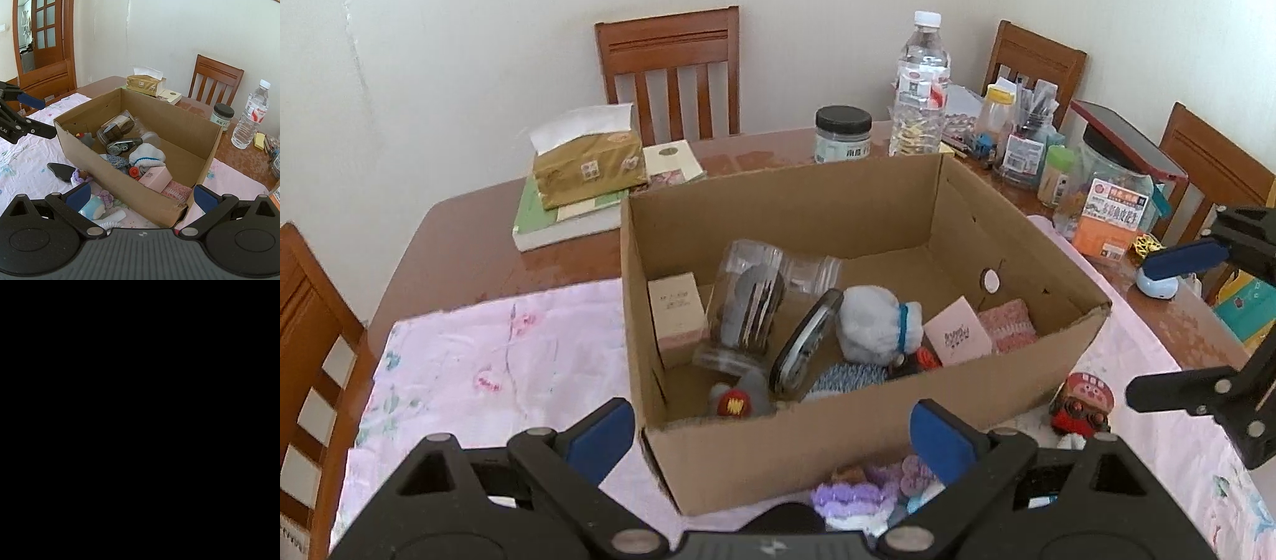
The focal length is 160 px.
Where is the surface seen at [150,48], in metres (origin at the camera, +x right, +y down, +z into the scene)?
(0.094, -0.848, 1.310)

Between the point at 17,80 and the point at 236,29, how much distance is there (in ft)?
4.545

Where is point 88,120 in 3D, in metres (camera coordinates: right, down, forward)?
(-0.126, -0.048, 0.375)

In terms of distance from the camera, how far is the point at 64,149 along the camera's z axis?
32.5cm

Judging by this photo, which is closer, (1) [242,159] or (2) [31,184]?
(2) [31,184]

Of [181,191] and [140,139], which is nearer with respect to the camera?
[181,191]

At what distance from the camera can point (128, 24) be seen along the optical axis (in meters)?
1.284

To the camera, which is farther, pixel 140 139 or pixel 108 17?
pixel 108 17

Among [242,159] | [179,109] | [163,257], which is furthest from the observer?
[242,159]

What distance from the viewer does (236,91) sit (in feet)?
3.308

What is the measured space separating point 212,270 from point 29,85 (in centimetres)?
81.1

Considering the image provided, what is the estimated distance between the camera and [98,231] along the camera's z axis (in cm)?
5.3

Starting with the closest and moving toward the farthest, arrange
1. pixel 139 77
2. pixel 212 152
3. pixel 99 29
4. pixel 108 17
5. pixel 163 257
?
pixel 163 257 → pixel 212 152 → pixel 139 77 → pixel 108 17 → pixel 99 29

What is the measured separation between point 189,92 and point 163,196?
1.227 meters

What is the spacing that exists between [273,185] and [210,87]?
1015mm

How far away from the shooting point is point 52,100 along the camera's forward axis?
1.926 feet

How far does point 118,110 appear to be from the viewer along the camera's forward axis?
462 millimetres

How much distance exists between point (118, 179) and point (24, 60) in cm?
286.9

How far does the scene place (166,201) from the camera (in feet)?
0.594

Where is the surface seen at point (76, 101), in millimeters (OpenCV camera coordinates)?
(-240, -146, 564)

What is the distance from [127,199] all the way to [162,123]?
22.0cm

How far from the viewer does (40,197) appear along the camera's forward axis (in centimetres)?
26.5

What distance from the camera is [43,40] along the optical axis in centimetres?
171.8
